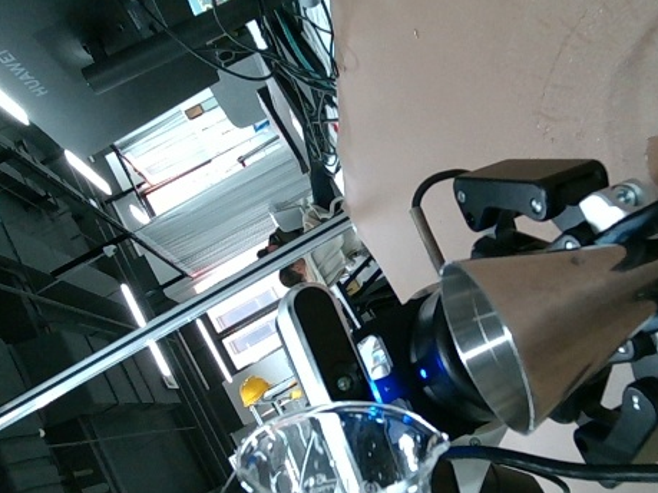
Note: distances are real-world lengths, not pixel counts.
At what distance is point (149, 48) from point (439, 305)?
2.435 feet

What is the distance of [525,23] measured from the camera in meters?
0.34

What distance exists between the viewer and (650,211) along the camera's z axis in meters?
0.15

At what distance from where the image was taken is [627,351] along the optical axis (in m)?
0.16

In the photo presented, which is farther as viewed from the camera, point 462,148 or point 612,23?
point 462,148

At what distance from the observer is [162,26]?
0.83 m

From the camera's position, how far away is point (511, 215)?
0.23 meters

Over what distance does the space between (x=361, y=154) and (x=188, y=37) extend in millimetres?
310

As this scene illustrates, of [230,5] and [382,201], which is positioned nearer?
[230,5]

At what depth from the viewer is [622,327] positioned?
0.14 m

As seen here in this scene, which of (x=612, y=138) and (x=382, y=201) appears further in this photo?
(x=382, y=201)

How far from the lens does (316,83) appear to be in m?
0.92

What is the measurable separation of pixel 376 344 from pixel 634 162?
0.599 ft

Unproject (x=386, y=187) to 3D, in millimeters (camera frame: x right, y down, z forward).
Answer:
(93, -94, 893)

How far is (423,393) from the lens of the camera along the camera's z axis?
263 mm

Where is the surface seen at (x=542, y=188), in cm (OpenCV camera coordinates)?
(7.0, -1.9, 17.6)

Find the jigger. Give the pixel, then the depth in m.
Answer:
(536,323), 0.127 m

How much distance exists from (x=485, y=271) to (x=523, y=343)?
0.02m
